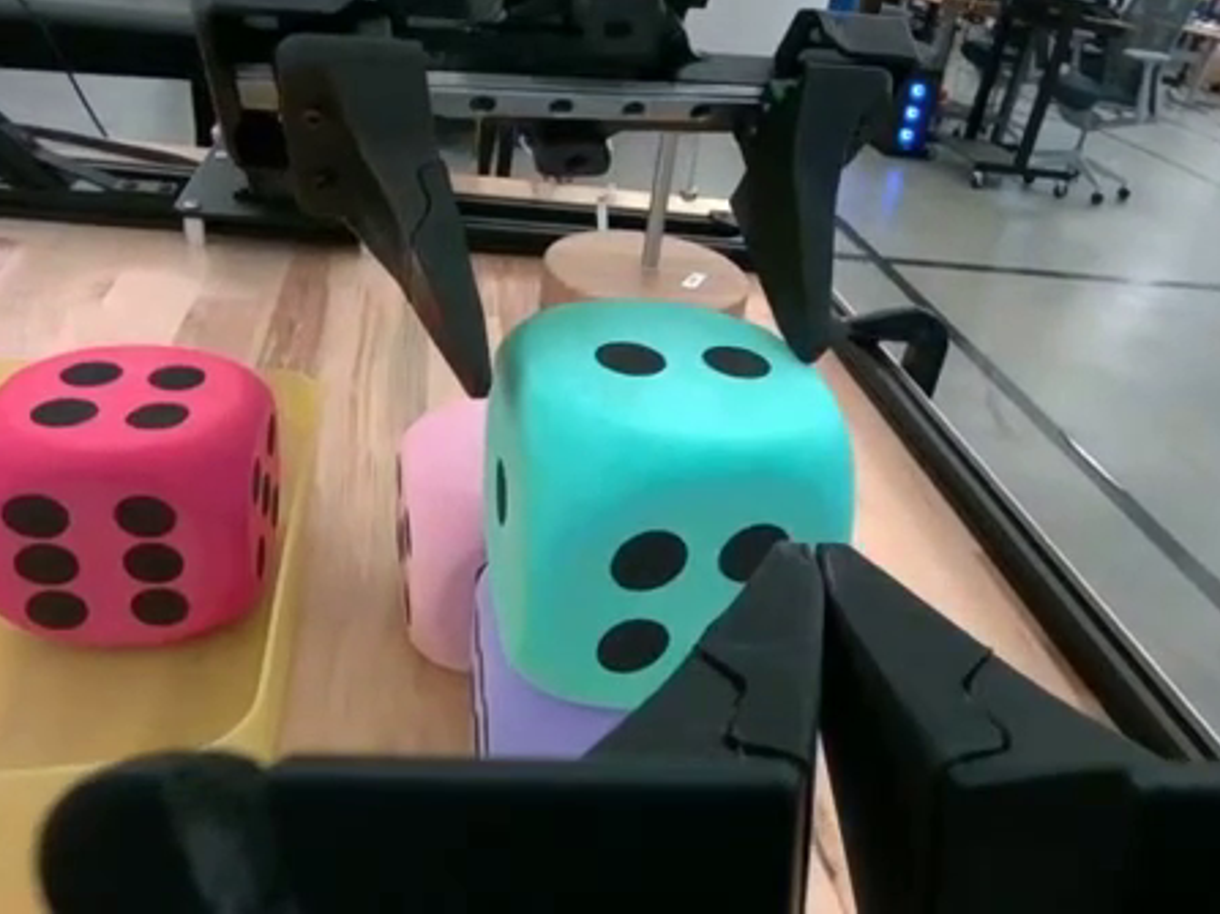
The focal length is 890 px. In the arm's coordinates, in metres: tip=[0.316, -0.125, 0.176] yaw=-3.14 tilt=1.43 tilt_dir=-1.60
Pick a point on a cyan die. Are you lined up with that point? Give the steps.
Cyan die: pixel (656, 492)
Where the gripper would land if lowered straight down: below the image
Gap right in the image ≈ -0.020 m
Gap up in the image ≈ 0.069 m
Image right, in the arm's axes = (cos(yaw), sin(yaw)) = (cos(-3.14), sin(-3.14)) = (-1.000, -0.002)
Image up, in the arm's axes = (-sin(yaw), cos(yaw)) = (0.002, -1.000)
Move = gap right × image right + gap up × image up = -0.020 × (-1.000, -0.002) + 0.069 × (0.002, -1.000) = (0.020, -0.069) m
Target = tip + move = (0.316, -0.125) + (0.020, -0.069) = (0.336, -0.194) m
Length of the move = √(0.020² + (-0.069)²) = 0.072 m
Lined up (within 0.02 m)? 0.072 ≥ 0.02, so no
